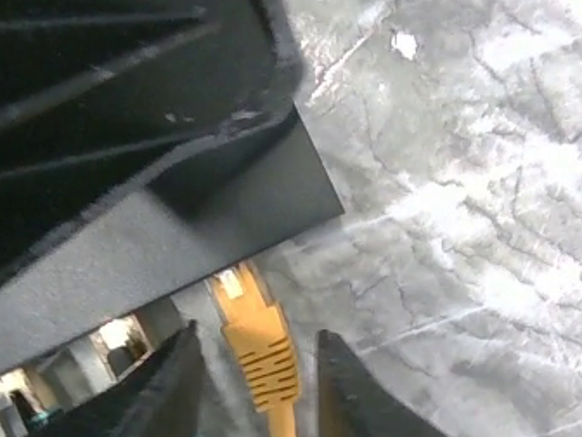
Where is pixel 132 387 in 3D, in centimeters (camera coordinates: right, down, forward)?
(-2.5, 2.6, 10.4)

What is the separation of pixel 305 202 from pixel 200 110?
4.2cm

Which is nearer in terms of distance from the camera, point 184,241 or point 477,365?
point 184,241

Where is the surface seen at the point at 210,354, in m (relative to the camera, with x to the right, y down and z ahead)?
(-0.020, 0.034, 0.166)

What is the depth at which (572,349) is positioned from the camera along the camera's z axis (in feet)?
0.54

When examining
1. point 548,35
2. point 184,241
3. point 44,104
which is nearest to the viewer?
point 44,104

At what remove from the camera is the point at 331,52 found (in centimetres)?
16.3

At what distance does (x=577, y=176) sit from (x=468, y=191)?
0.03 meters

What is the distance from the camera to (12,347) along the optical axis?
0.14 metres

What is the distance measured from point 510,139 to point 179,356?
0.09m

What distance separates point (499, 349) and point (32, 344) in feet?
0.35

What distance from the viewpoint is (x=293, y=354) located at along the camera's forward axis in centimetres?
15.0

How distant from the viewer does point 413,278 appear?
6.46 inches

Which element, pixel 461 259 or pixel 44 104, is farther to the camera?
pixel 461 259

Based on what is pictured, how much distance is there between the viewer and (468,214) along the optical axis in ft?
0.54

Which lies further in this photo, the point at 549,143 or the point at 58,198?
the point at 549,143

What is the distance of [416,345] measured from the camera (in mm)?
164

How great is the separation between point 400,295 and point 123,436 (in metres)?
0.09

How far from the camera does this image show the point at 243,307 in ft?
0.48

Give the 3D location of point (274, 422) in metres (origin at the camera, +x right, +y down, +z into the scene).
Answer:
(-0.004, 0.046, 0.151)

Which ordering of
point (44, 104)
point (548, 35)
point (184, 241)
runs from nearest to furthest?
1. point (44, 104)
2. point (184, 241)
3. point (548, 35)

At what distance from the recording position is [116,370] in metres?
0.14

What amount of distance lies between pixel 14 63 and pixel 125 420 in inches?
1.89
